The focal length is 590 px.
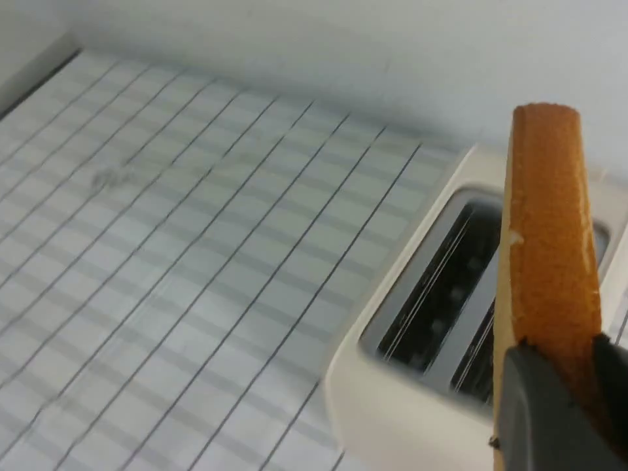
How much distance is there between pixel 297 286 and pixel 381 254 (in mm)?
83

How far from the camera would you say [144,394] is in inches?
19.86

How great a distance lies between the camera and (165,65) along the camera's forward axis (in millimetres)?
782

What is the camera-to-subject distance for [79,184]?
673 mm

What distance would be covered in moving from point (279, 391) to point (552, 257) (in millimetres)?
382

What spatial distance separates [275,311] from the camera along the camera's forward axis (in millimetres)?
534

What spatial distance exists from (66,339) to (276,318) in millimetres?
195

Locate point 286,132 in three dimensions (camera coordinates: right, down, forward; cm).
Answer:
(-3.0, -11.6, 67.1)

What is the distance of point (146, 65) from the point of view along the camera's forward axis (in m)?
0.788

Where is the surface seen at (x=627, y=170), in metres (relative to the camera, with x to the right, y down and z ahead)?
(0.299, -0.062, 0.563)

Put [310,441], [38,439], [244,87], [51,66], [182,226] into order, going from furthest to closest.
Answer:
[51,66] > [244,87] > [182,226] > [38,439] > [310,441]

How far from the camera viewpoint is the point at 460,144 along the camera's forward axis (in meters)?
0.624

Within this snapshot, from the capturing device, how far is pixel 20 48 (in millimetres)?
831

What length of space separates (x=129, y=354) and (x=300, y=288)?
16.2 cm

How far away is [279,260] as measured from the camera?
0.568 metres

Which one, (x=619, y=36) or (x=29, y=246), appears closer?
(x=619, y=36)

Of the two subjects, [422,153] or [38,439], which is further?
[422,153]

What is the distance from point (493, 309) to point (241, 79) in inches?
20.41

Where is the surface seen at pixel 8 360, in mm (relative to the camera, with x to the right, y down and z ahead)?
(-277, 114, 548)

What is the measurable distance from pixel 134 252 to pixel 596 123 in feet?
1.509

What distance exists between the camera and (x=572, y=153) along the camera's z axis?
0.156 m

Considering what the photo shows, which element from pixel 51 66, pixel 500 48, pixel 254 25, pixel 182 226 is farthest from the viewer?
pixel 51 66

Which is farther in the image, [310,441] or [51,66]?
[51,66]
